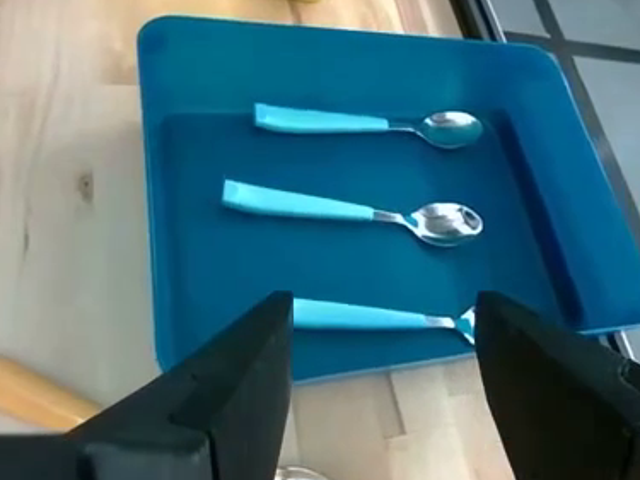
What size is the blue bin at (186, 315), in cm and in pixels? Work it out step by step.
Actual size ~ 26.1 cm
Opposite edges: (147, 203), (602, 175)
Apparent size = sqrt((602 - 147)**2 + (203 - 175)**2) = 456 px
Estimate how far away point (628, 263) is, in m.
0.310
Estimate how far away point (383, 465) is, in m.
0.277
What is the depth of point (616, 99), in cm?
183.5
